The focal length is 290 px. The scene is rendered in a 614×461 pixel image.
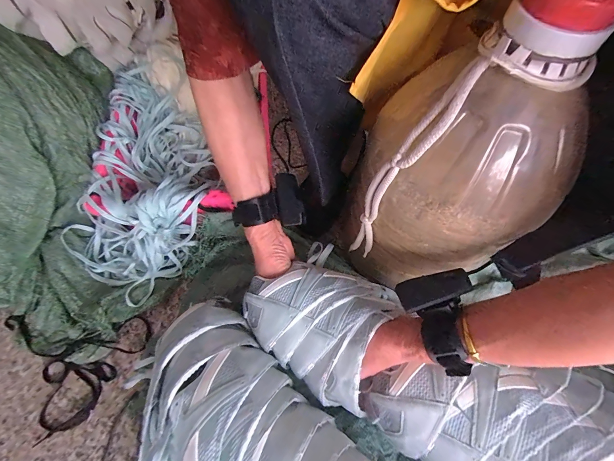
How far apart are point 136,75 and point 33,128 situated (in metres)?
0.19

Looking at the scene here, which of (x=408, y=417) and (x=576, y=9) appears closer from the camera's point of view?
(x=576, y=9)

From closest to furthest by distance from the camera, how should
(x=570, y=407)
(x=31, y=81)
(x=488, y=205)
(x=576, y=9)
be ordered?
(x=576, y=9)
(x=488, y=205)
(x=570, y=407)
(x=31, y=81)

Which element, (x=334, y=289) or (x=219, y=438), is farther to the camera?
(x=334, y=289)

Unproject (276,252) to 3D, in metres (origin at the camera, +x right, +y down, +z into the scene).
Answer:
(-0.041, 0.029, 0.383)

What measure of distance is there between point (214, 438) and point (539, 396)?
33.9 centimetres

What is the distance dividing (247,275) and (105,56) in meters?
0.46

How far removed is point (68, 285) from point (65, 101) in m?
0.31

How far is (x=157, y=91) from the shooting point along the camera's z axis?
54.3cm

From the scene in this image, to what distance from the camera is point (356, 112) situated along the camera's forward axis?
316 millimetres

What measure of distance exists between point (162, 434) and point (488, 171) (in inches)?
15.89

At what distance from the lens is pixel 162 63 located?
53.4cm

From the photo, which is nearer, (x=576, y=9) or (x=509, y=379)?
(x=576, y=9)

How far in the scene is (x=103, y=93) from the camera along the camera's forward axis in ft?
1.73

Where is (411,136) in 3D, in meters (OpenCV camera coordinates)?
(0.091, -0.082, 0.249)

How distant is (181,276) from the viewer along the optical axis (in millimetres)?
503

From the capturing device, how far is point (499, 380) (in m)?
0.32

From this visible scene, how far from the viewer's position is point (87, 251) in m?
0.51

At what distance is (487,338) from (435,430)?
13.0 cm

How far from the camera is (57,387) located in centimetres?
43.5

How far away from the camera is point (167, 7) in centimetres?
54.3

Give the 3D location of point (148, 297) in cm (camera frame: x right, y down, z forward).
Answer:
(-26.1, 11.0, 47.2)

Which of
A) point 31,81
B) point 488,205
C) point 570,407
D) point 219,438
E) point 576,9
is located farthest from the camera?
point 31,81
